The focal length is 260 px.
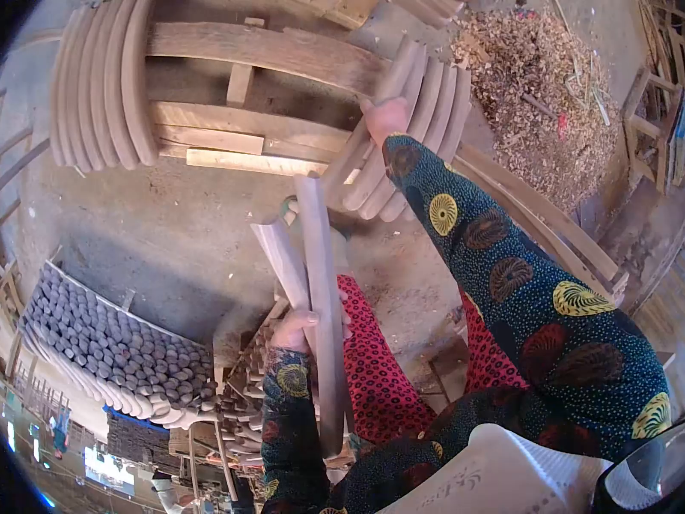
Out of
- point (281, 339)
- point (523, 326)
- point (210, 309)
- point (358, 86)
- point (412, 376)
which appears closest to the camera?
point (523, 326)

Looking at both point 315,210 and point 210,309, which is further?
point 210,309

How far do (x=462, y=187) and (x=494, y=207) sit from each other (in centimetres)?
4.3

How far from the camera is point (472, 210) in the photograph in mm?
249

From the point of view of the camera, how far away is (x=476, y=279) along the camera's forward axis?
22.4cm

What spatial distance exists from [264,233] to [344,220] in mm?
547

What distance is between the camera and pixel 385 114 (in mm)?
403

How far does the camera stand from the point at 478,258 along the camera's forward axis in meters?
0.23

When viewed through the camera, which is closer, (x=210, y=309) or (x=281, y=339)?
(x=281, y=339)

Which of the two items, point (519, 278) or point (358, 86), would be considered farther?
point (358, 86)

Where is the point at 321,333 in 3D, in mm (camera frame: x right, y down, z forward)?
(-29, 100, 335)

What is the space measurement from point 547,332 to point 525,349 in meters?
0.02

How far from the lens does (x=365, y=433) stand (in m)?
0.43

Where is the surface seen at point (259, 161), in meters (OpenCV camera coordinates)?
(-0.187, -0.209, 0.538)

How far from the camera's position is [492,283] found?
20.2 centimetres

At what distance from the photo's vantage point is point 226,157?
0.51 meters

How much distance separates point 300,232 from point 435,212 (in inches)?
6.35

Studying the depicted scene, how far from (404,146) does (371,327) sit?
437mm

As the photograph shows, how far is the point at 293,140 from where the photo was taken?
53.1 cm

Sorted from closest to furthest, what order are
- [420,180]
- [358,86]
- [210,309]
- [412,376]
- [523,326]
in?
[523,326]
[420,180]
[358,86]
[210,309]
[412,376]

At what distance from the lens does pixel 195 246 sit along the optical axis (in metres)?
0.79

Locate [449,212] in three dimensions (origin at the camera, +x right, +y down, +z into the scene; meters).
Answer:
(0.118, -0.049, 0.271)

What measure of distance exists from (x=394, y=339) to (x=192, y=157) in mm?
1289
